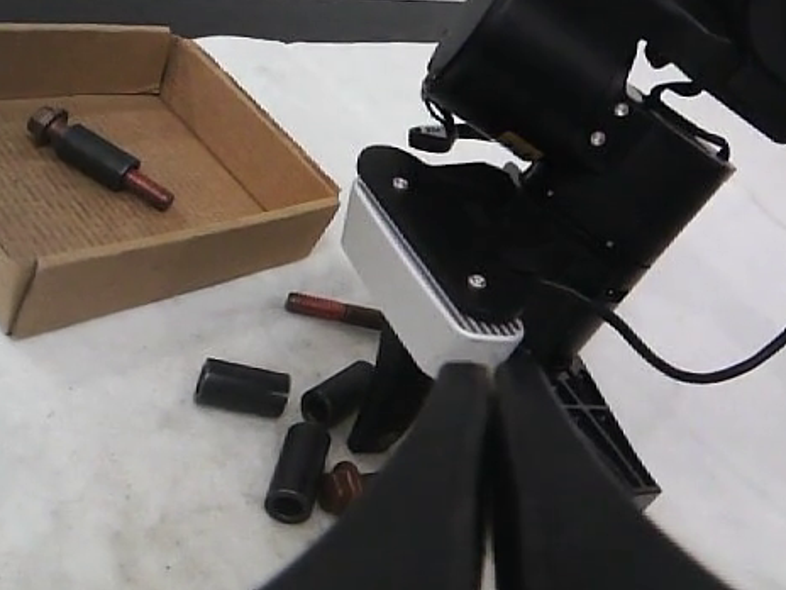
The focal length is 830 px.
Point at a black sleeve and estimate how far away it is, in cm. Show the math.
Pixel: (94, 156)
Edges: (62, 136), (124, 174)
Apparent size = sqrt((124 - 62)**2 + (174 - 136)**2) = 73 px
True size ~ 3.4 cm
Depth = focal length * true size / apparent size = 830 * 3.4 / 73 = 38.7 cm
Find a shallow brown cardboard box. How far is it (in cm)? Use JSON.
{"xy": [187, 233], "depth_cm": 34.7}
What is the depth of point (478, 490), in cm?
8.6
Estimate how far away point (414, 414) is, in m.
0.341
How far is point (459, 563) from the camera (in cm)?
7.0
